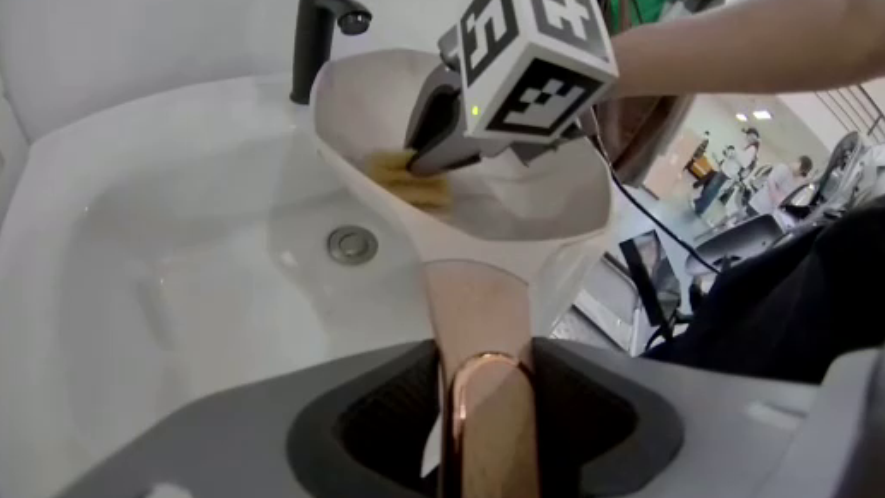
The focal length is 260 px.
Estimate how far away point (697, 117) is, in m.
2.499
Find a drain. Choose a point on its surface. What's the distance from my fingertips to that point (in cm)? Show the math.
Where the fingertips would meet: pixel (493, 336), depth ≈ 11.0 cm
Drain: pixel (350, 243), depth ≈ 29.4 cm
Forward = object depth - fingertip depth = 29.4 - 11.0 = 18.4 cm
Right of the fingertips ≈ -16.0 cm
Down from the fingertips ≈ -2.2 cm
Straight-line distance = √(forward² + right² + down²) = √(18.4² + (-16.0)² + (-2.2)²) = 24.5 cm
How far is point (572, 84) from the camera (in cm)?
11.9
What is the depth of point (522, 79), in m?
0.110
